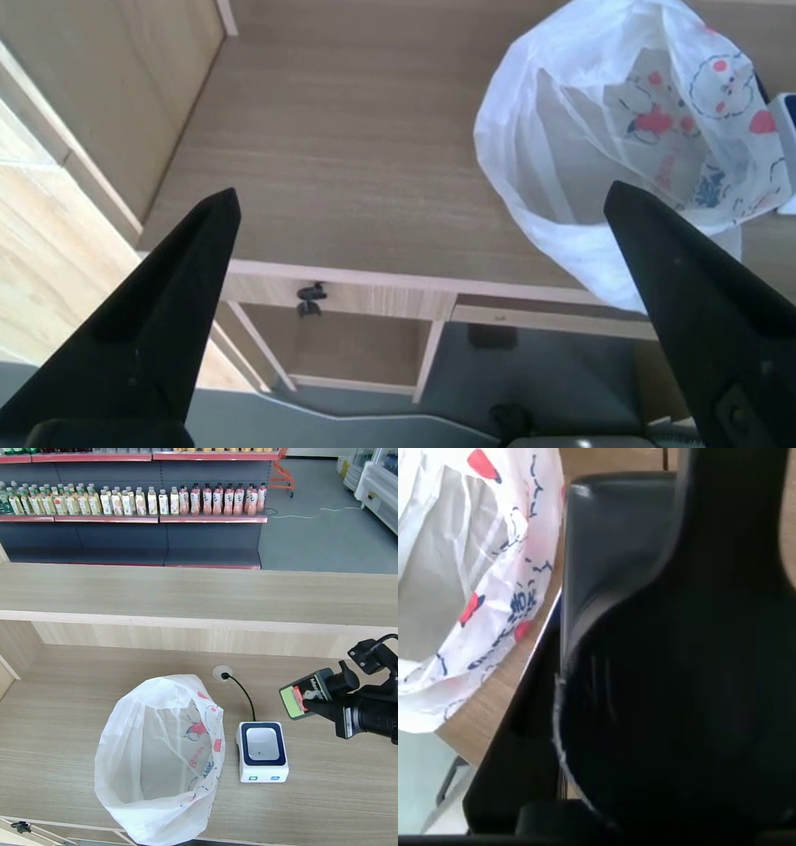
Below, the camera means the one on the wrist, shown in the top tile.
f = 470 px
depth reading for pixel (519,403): 107.2 centimetres
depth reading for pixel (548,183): 49.6 centimetres
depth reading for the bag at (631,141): 53.8 centimetres
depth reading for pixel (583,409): 107.3 centimetres
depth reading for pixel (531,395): 108.2 centimetres
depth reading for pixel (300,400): 105.0 centimetres
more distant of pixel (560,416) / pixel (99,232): Pixel (560,416)
